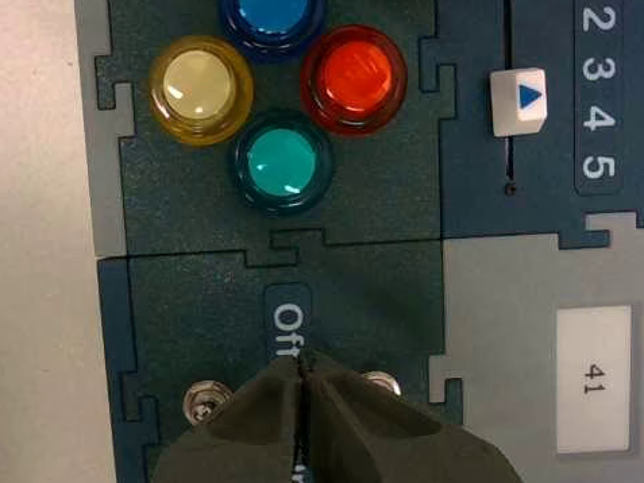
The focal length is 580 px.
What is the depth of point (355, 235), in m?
0.18
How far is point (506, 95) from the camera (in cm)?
16.7
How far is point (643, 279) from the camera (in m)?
0.18
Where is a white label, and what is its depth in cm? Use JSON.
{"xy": [594, 329], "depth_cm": 18.6}
